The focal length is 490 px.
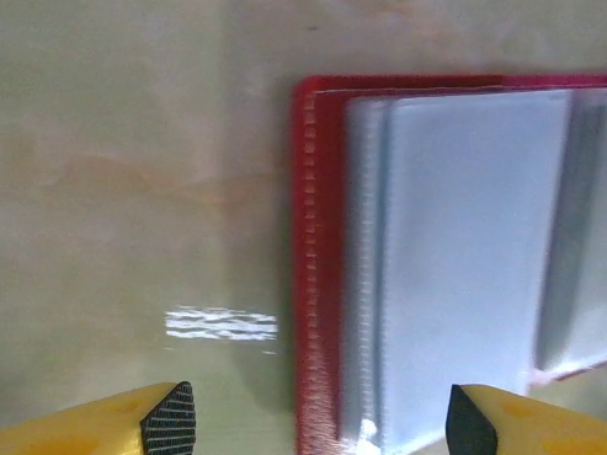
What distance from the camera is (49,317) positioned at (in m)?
0.10

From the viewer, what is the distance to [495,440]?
2.87 inches

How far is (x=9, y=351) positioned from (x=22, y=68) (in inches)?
2.15

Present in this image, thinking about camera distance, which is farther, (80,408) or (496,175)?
(496,175)

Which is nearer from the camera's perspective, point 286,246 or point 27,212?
point 27,212

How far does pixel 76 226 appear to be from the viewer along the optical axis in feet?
0.31

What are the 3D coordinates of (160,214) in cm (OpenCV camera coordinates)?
(-2.9, -0.3, 10.0)

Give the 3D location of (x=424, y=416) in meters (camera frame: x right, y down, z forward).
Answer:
(0.032, 0.051, 0.129)

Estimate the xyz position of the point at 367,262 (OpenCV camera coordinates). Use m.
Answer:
(0.015, 0.008, 0.114)

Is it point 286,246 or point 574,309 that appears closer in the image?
point 286,246

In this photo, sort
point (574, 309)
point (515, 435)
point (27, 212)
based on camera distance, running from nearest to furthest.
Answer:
point (515, 435), point (27, 212), point (574, 309)

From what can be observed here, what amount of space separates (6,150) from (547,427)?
0.331 ft

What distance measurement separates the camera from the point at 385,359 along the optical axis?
0.388 ft

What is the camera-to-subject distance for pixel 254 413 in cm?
12.5

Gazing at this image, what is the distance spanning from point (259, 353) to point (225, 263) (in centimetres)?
2.6

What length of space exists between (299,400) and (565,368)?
0.299 ft

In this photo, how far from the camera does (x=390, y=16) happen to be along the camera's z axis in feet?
0.35

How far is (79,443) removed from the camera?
0.07 metres

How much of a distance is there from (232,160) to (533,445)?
0.07 metres

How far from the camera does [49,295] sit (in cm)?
9.6

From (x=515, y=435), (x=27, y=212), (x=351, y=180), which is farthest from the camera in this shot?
(x=351, y=180)

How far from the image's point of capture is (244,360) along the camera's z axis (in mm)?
119

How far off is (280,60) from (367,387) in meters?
0.08
